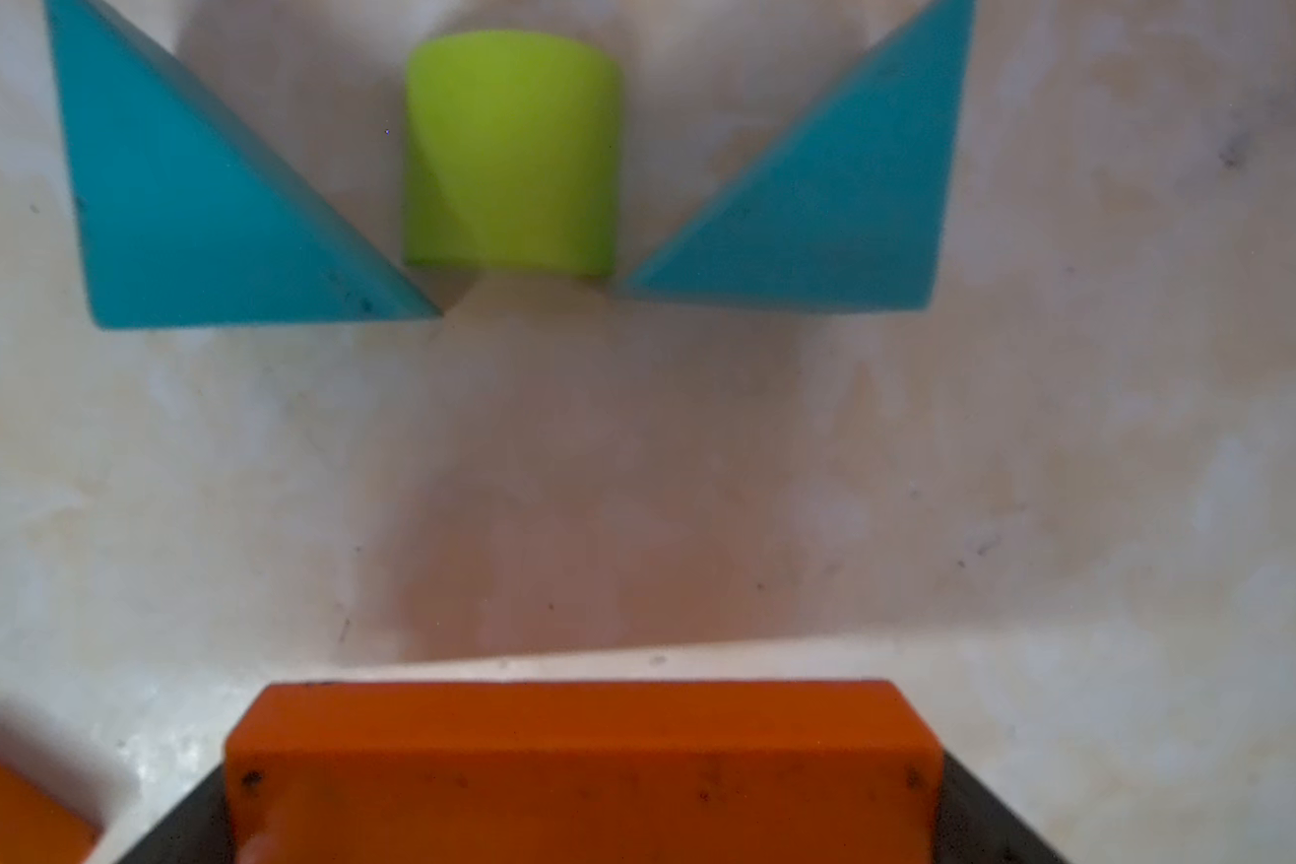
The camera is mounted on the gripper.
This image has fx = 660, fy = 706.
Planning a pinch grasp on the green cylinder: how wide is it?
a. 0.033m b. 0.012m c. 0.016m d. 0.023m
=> a
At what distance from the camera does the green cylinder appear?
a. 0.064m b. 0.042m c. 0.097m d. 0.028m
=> c
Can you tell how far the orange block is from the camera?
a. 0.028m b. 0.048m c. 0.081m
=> c
